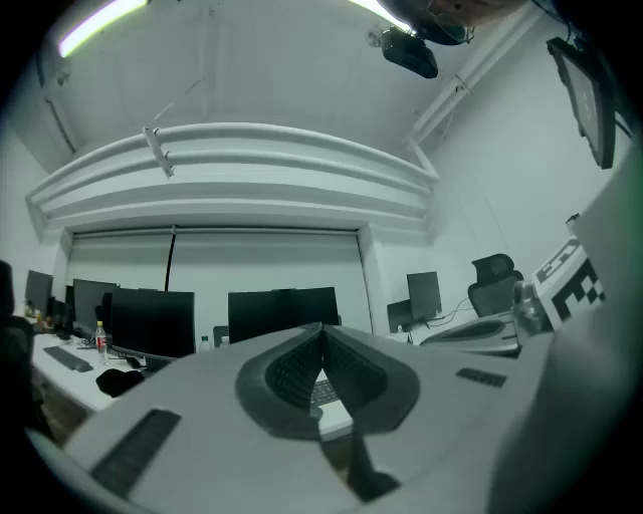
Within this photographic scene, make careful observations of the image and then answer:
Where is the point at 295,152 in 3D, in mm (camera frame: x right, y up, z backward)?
(-251, 1025, -1341)

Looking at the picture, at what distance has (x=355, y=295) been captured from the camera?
1361 millimetres

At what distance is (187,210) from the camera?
91.1 cm

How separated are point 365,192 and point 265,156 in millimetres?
957

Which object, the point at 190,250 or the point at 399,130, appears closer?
the point at 190,250

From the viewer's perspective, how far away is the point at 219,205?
101.0 cm

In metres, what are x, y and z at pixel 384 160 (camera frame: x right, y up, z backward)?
(0.470, 0.703, -0.976)

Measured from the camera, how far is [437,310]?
1.22 meters

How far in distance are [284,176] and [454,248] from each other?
6.474 feet

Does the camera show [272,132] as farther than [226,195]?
No

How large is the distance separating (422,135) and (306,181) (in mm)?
1676

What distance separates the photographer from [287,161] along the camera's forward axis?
0.92m

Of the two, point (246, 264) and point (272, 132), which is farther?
point (246, 264)

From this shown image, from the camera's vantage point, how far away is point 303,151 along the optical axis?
1.38 metres

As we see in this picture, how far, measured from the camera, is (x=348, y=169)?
1050mm

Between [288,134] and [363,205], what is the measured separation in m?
1.00

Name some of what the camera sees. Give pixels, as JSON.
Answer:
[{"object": "keyboard", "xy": [324, 391]}]

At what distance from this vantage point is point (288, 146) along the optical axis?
1.35 meters
